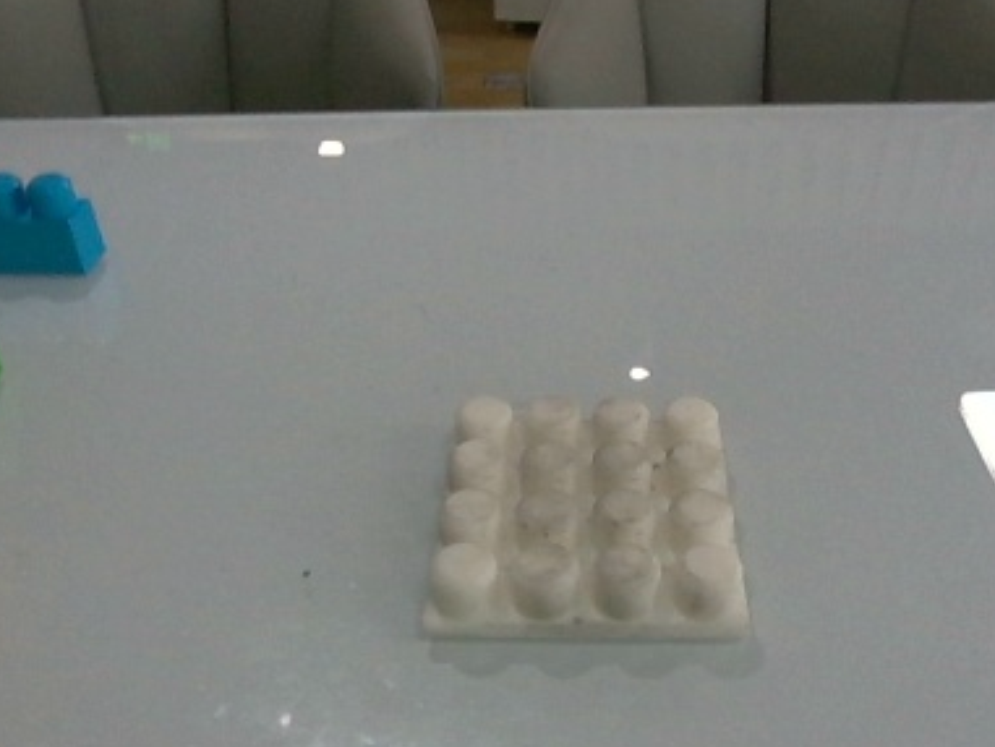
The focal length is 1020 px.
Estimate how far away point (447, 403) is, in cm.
52.1
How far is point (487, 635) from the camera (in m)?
0.400
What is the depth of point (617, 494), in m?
0.433
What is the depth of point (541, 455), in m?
0.453
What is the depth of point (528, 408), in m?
0.483
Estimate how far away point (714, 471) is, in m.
0.448
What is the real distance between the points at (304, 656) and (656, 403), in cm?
19.1
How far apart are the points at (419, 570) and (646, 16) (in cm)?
71.0
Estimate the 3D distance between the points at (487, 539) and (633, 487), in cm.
6.8
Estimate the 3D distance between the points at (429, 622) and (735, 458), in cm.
15.7
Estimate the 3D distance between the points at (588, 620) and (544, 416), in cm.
11.0
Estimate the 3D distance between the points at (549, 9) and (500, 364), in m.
0.488
